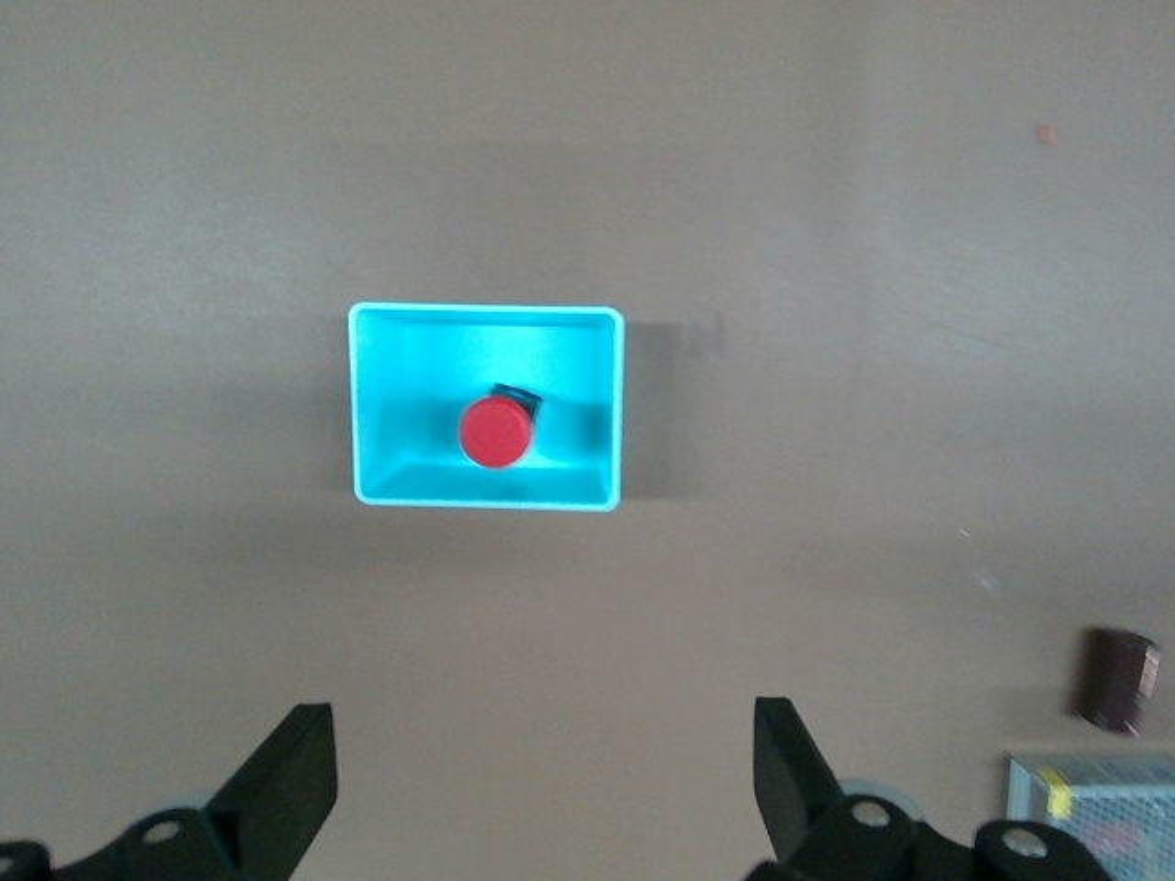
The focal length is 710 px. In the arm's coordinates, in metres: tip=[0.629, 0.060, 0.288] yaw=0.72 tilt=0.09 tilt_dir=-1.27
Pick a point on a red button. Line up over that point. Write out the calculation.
Red button: at (496, 423)
Spot straight below the gripper: (590, 484)
Error right in the picture ≈ -0.047 m
Error up in the picture ≈ 0.041 m
Picture right, in the arm's axes = (cos(yaw), sin(yaw)) = (cos(0.72), sin(0.72)) = (0.752, 0.659)
Picture up, in the arm's axes = (-sin(yaw), cos(yaw)) = (-0.659, 0.752)
Move = error right · picture right + error up · picture up = -0.047 · (0.752, 0.659) + 0.041 · (-0.659, 0.752) = (-0.062, 0.000) m
New position = tip + move = (0.629, 0.060) + (-0.062, 0.000) = (0.567, 0.060) m
Length of the move = √((-0.062)² + 0.000²) = 0.062 m
Lined up already (within 0.02 m)? 0.062 ≥ 0.02, so no
